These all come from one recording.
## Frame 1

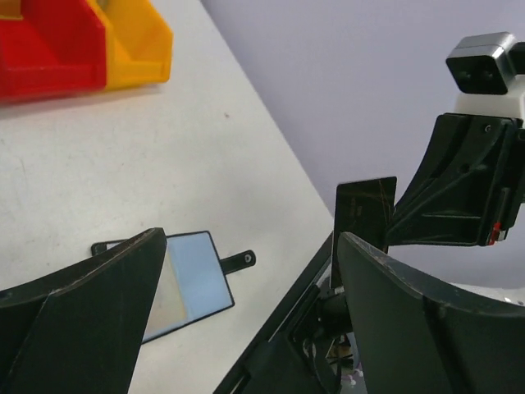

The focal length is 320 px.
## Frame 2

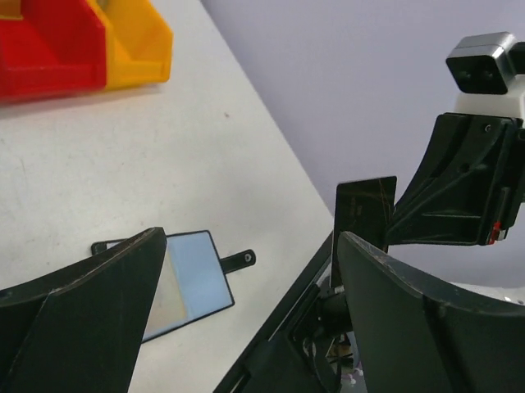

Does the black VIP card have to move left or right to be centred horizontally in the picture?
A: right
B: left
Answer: B
